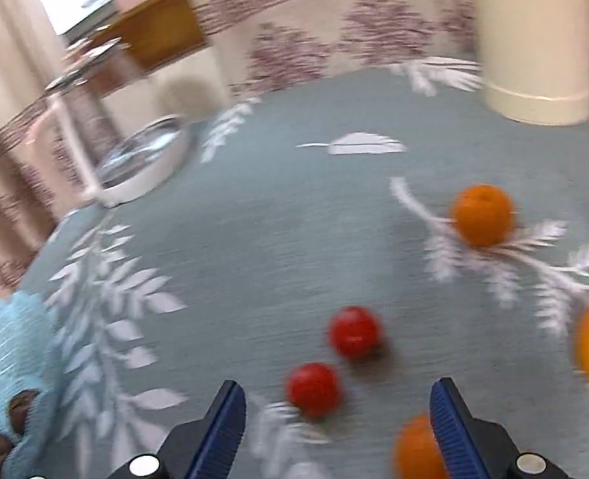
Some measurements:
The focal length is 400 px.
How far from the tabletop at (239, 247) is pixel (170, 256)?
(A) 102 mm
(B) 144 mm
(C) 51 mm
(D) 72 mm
D
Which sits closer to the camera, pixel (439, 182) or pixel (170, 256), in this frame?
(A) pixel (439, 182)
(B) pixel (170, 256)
A
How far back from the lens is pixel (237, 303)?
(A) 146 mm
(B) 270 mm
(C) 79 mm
B
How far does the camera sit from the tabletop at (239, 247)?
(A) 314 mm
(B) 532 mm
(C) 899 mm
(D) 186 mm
A
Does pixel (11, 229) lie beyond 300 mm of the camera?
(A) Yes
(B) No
A
